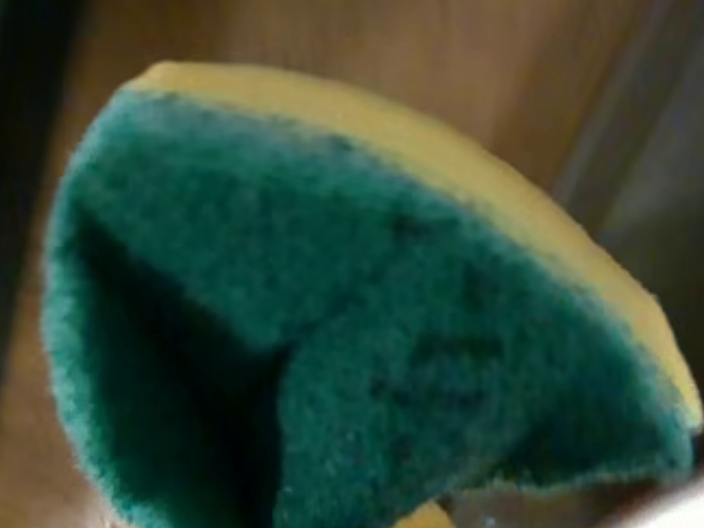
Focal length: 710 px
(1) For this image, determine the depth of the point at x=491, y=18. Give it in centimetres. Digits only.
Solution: 15.1
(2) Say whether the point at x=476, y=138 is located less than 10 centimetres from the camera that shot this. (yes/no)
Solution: no
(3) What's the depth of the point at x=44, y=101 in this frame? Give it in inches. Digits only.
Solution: 7.0
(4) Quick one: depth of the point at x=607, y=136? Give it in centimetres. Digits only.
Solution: 14.8
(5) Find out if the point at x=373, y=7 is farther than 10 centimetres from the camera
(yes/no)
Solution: yes
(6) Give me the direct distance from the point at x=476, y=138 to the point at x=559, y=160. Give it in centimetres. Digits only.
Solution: 1.7
